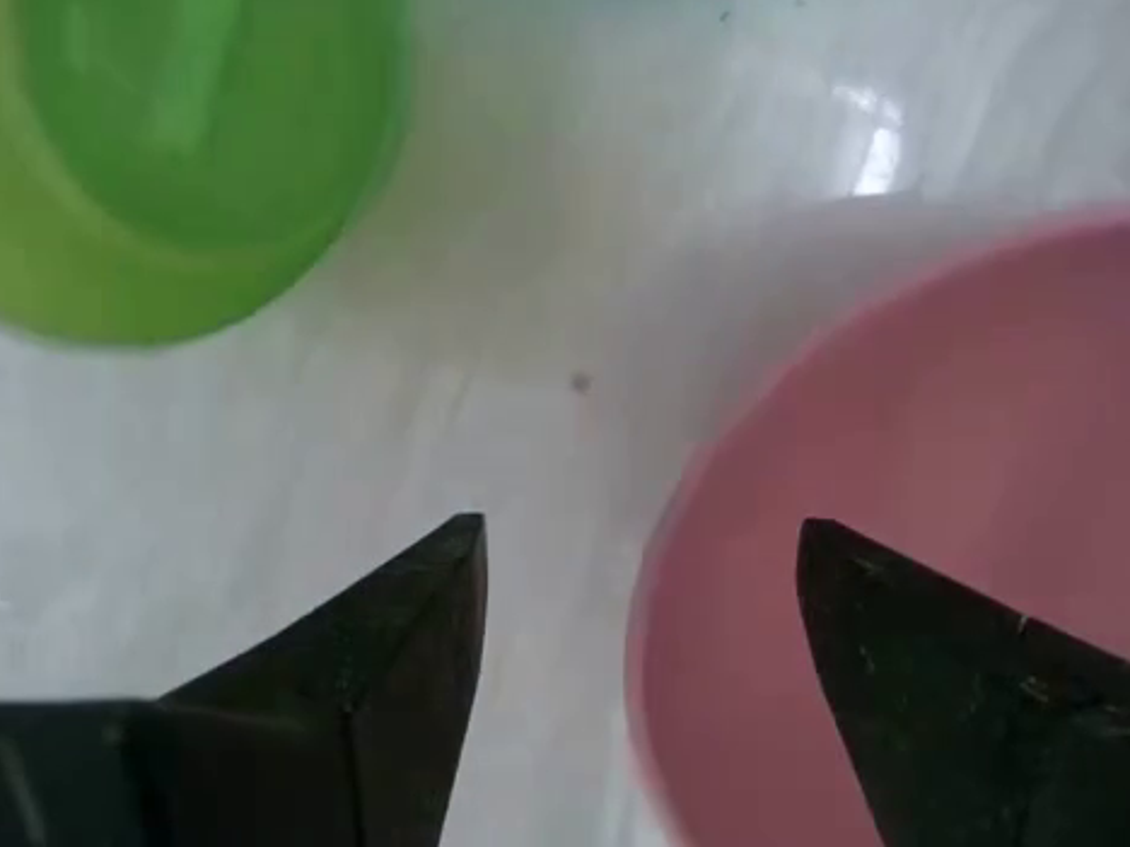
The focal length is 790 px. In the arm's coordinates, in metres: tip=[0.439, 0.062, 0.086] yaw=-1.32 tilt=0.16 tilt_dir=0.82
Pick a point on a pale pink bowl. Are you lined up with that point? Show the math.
Pale pink bowl: at (1000, 510)
Where the gripper would land: (648, 413)
Offset right in the image ≈ 0.085 m
Offset up in the image ≈ -0.021 m
Image right, in the arm's axes = (cos(yaw), sin(yaw)) = (cos(-1.32), sin(-1.32)) = (0.248, -0.969)
Image up, in the arm's axes = (-sin(yaw), cos(yaw)) = (0.969, 0.248)
Move = offset right · image right + offset up · image up = 0.085 · (0.248, -0.969) + (-0.021) · (0.969, 0.248) = (0.001, -0.088) m
Target = tip + move = (0.439, 0.062) + (0.001, -0.088) = (0.440, -0.026) m
Length of the move = √(0.001² + (-0.088)²) = 0.088 m
Lined up (within 0.02 m)? 0.088 ≥ 0.02, so no
